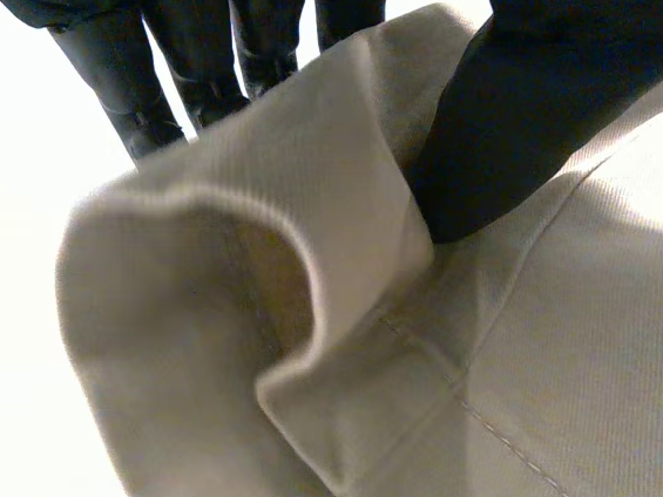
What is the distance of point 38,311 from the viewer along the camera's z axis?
0.556 m

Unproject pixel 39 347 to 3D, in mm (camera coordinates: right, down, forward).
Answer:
(-350, 119, 548)

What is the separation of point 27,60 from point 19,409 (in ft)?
1.441

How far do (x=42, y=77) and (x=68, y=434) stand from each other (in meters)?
0.450

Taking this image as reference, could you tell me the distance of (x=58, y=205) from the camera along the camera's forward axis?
23.02 inches

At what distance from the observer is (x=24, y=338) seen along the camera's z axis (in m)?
0.548

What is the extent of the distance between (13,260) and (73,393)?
0.180 m

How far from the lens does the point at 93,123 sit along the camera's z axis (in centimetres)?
60.1

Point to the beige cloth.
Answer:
(310, 359)

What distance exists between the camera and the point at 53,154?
1.951 ft

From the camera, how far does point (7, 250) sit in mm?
566

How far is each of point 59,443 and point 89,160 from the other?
349 mm

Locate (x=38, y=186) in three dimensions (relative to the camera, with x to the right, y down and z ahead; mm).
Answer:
(-374, -79, 586)

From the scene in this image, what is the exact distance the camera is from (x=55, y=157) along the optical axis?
59.5 centimetres

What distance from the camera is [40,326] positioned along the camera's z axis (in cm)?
55.3
